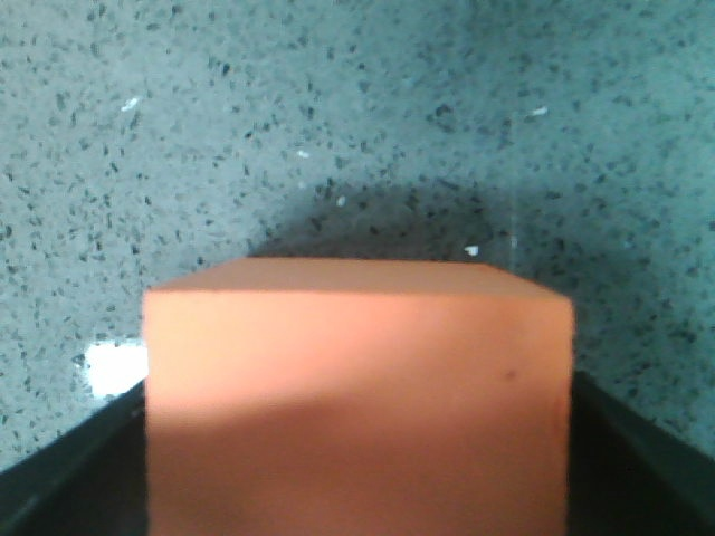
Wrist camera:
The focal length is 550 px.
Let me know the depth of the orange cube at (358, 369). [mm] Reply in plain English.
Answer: Maybe 78 millimetres.
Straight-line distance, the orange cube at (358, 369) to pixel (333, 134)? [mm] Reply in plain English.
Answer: Close to 73 millimetres.
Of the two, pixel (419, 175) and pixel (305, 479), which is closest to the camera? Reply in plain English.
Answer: Pixel (305, 479) is nearer.
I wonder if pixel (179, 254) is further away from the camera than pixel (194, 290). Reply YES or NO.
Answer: YES
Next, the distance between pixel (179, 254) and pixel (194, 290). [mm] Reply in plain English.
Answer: roughly 62 millimetres
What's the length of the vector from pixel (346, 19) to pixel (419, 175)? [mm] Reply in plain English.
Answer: Straight line: 41 millimetres.
